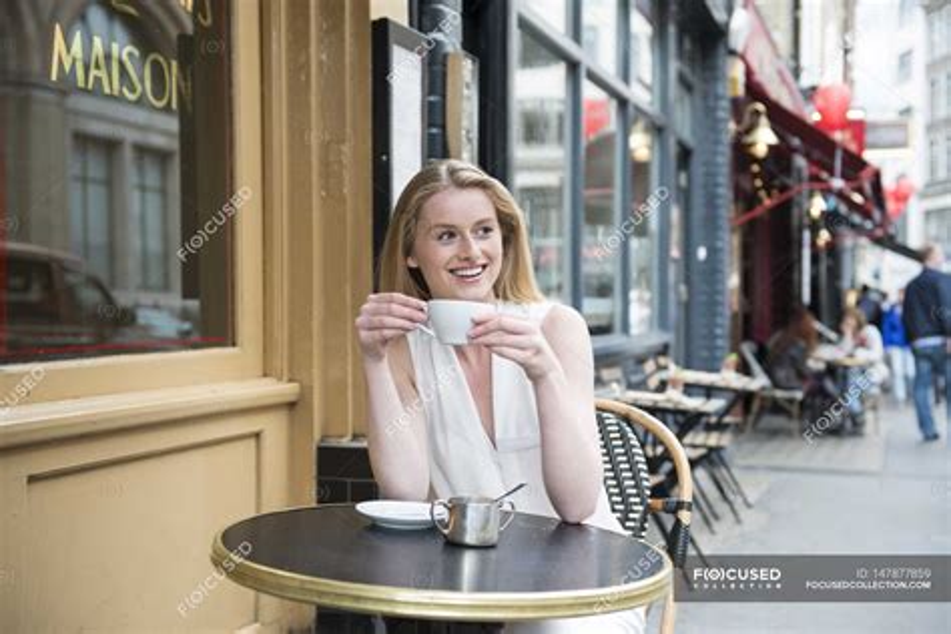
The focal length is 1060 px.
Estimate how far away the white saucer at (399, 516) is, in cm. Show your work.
Edge pixels: (355, 510), (431, 515)
Real size ≈ 15.1 cm
Size in the image = √((431 − 355)² + (515 − 510)²) = 76 px
Depth = focal length × real size / size in the image = 1060 × 15.1 / 76 = 210.6 cm
